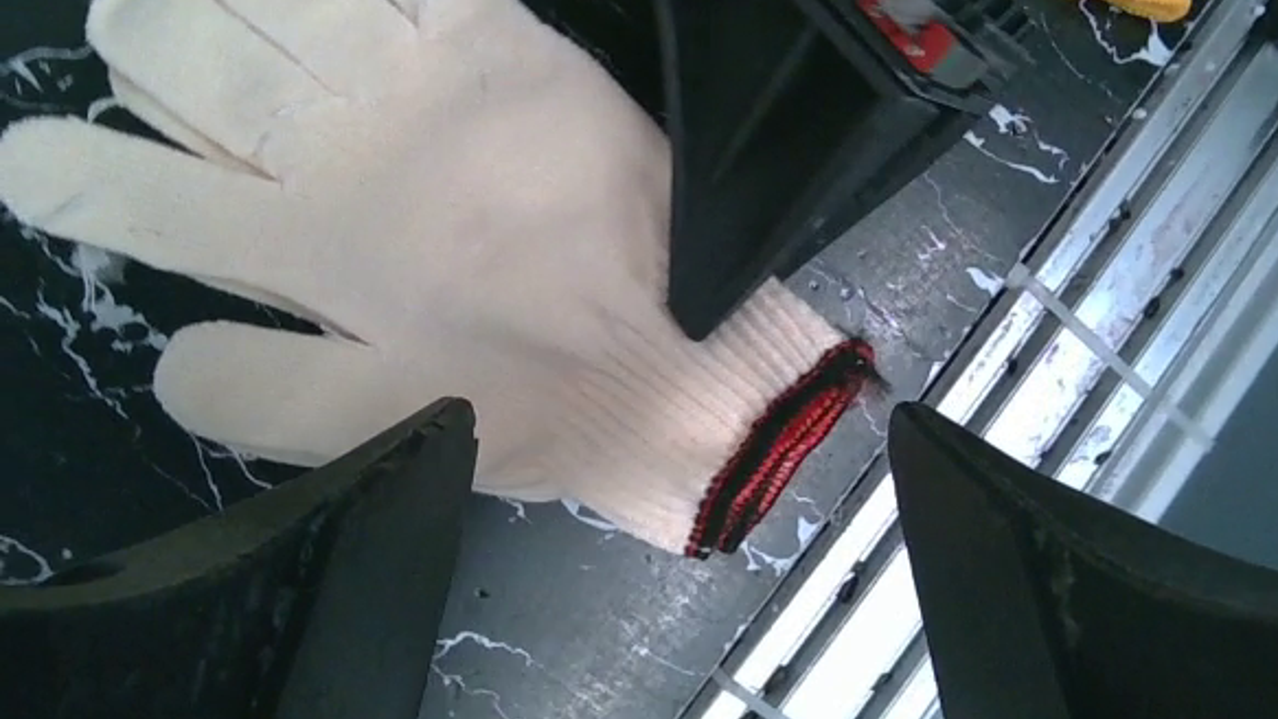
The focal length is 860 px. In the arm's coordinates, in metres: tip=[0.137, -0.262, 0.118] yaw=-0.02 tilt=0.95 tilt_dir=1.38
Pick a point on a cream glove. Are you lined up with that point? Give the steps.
Cream glove: at (411, 172)
Going straight down, the gripper lands at: (620, 404)
Error right in the image ≈ -0.053 m
Error up in the image ≈ 0.060 m
Image right, in the arm's axes = (cos(yaw), sin(yaw)) = (cos(-0.02), sin(-0.02)) = (1.000, -0.020)
Image up, in the arm's axes = (-sin(yaw), cos(yaw)) = (0.020, 1.000)
Move = error right * image right + error up * image up = -0.053 * (1.000, -0.020) + 0.060 * (0.020, 1.000) = (-0.052, 0.061) m
Goal = tip + move = (0.137, -0.262) + (-0.052, 0.061) = (0.085, -0.201) m
Length of the move = sqrt((-0.052)^2 + 0.061^2) = 0.080 m
Lined up (within 0.02 m)? 0.080 >= 0.02, so no
